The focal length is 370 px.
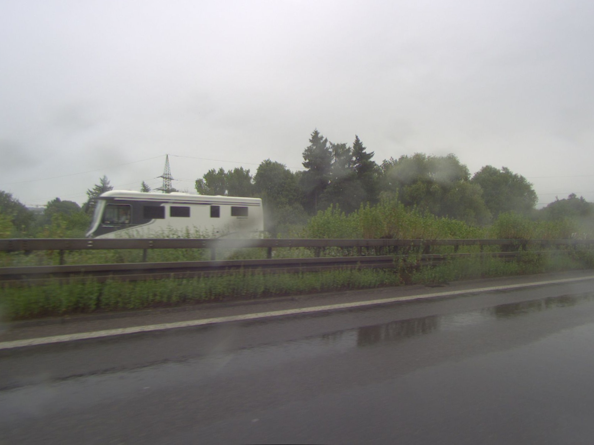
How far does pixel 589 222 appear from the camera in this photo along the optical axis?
54.2ft

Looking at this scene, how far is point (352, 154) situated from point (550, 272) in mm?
53840

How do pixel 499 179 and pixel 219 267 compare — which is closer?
pixel 219 267

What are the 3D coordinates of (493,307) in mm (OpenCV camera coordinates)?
(7012, 2926, 13221)

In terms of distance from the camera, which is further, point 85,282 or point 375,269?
point 375,269

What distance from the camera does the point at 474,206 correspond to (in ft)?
192

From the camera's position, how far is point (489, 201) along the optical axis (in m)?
64.5

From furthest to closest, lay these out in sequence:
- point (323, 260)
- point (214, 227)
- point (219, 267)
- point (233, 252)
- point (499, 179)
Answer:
point (499, 179)
point (214, 227)
point (233, 252)
point (323, 260)
point (219, 267)

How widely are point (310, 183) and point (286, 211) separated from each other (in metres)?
48.1

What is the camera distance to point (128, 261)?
698 centimetres

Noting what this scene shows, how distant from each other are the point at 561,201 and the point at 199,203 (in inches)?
2600

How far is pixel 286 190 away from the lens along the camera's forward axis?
79.9m

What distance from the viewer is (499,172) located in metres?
71.9

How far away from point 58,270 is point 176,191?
1340 centimetres

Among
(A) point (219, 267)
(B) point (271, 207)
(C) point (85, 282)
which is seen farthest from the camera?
(B) point (271, 207)

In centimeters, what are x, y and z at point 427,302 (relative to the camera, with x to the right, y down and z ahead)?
(367, 216, 1035)

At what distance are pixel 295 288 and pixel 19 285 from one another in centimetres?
486

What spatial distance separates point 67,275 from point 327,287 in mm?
5121

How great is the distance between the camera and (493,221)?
13.7m

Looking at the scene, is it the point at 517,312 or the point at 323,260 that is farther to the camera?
the point at 517,312

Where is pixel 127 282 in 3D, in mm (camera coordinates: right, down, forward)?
(-2923, 988, 6216)

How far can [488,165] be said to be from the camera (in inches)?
2990

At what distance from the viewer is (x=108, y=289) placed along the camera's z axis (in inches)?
238
